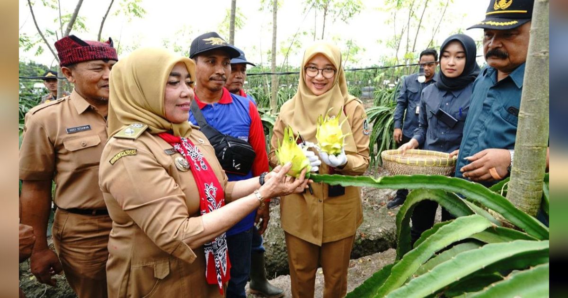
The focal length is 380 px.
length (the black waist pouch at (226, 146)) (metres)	0.38
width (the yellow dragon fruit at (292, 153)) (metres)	0.11
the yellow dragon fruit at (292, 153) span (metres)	0.17
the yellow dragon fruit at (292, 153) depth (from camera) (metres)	1.31
